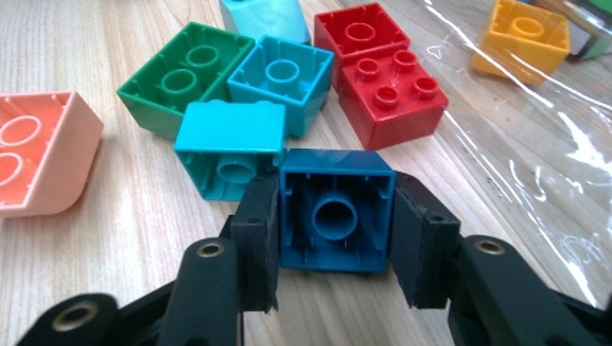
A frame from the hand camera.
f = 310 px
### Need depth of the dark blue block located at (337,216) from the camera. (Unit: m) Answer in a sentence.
The distance between the lens and the dark blue block located at (337,216) is 0.087 metres.

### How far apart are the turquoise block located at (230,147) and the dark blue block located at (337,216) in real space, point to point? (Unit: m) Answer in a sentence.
The vector from the turquoise block located at (230,147) to the dark blue block located at (337,216) has a length of 0.034 metres.

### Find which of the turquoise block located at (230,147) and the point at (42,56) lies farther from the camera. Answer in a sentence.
From the camera's viewpoint, the farther of the turquoise block located at (230,147) and the point at (42,56) is the point at (42,56).

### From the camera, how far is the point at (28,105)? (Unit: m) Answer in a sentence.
The camera sees the point at (28,105) at a depth of 0.114 metres.

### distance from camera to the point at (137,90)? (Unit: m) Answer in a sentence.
The estimated depth of the point at (137,90) from the camera is 0.116 metres.

